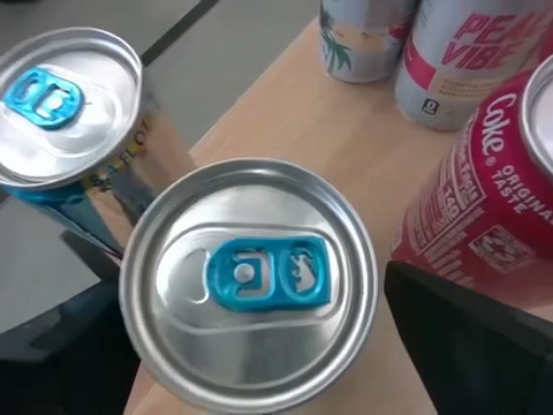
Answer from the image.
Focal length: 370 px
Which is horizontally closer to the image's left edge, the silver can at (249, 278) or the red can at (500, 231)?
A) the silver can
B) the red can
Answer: A
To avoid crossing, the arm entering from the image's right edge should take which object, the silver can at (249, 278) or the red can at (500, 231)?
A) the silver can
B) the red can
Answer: B
